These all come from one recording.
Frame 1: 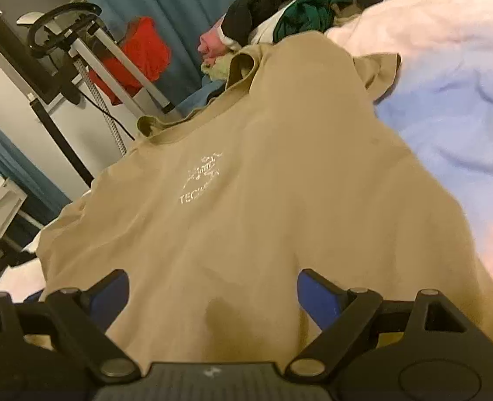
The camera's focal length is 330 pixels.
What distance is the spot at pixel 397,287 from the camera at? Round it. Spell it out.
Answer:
Sixteen centimetres
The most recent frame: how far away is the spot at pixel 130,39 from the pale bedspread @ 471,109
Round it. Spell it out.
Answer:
One hundred three centimetres
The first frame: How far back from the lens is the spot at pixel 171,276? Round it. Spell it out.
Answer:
Twenty-six centimetres
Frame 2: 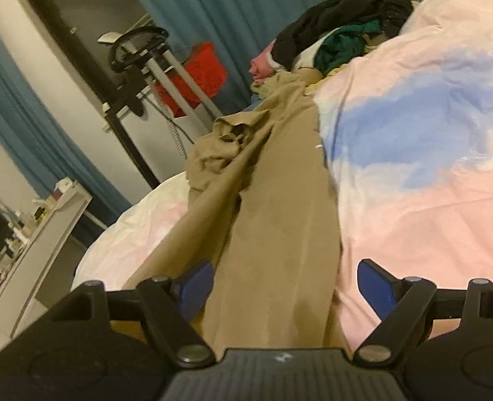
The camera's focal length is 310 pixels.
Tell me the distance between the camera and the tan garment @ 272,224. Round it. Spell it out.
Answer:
Thirty-four centimetres
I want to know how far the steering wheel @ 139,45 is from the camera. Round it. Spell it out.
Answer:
One hundred six centimetres
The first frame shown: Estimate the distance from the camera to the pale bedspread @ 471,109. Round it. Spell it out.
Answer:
Twenty-one centimetres
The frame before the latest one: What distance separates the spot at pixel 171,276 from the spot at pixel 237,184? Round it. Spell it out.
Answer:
Ten centimetres
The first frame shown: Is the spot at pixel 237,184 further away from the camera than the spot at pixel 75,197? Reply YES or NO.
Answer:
NO
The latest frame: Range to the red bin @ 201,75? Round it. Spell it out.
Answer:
One hundred seventeen centimetres
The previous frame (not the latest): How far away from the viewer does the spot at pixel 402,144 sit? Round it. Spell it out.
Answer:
Twenty-one centimetres
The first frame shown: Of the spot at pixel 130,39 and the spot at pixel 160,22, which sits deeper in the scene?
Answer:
The spot at pixel 160,22
